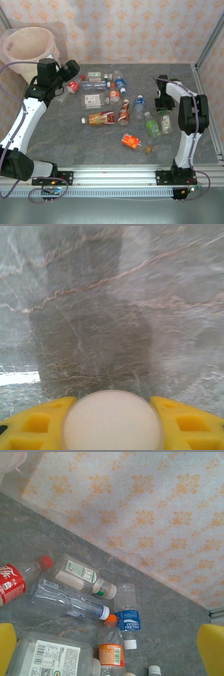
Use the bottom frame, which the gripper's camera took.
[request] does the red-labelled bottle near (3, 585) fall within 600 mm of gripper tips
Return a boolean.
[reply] true
